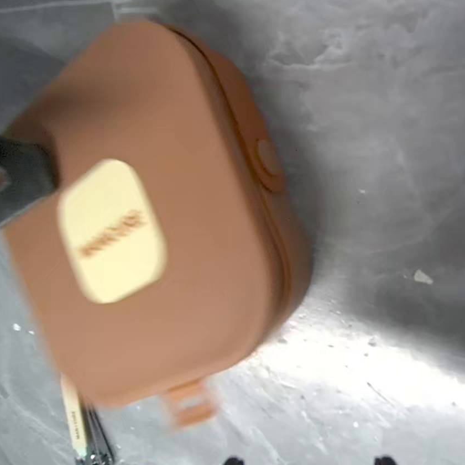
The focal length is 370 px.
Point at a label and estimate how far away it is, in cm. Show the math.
Pixel: (109, 225)
Edges: (86, 173), (134, 292)
Size in pixels = sqrt((134 - 86)^2 + (292 - 173)^2) = 128 px
True size: about 3.9 cm
Depth = focal length * true size / size in pixels = 370 * 3.9 / 128 = 11.3 cm
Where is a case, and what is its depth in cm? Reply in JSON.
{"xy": [161, 257], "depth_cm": 11.4}
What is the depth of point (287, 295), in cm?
11.3
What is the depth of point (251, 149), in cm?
11.1
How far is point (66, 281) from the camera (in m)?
0.131
